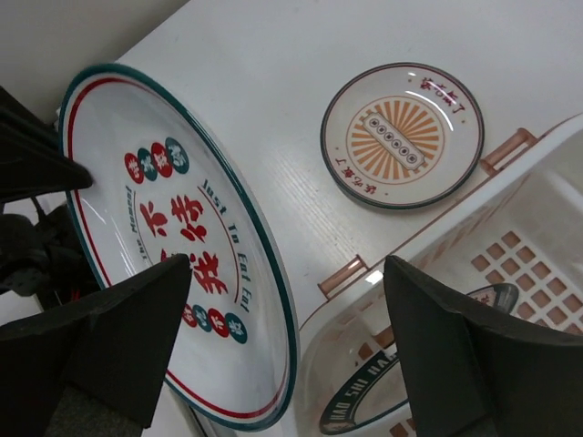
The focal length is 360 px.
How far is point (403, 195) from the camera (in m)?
0.440
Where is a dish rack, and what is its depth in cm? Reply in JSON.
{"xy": [513, 231], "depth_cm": 40.4}
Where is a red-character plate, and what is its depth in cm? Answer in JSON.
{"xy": [167, 195], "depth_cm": 18.9}
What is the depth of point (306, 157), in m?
0.487
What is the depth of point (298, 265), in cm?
45.8
